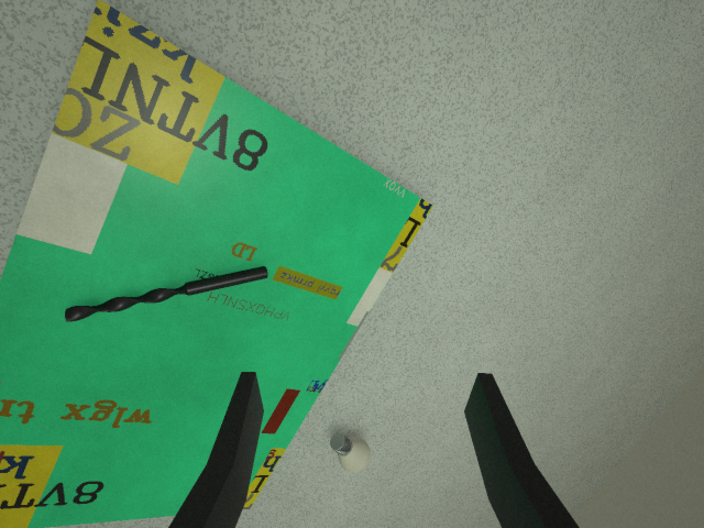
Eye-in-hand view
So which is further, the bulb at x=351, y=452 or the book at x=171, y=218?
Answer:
the bulb
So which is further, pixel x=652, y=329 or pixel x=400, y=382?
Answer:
pixel x=652, y=329
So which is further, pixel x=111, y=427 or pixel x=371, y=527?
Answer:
pixel x=371, y=527
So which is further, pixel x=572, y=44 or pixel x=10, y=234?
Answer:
pixel x=572, y=44
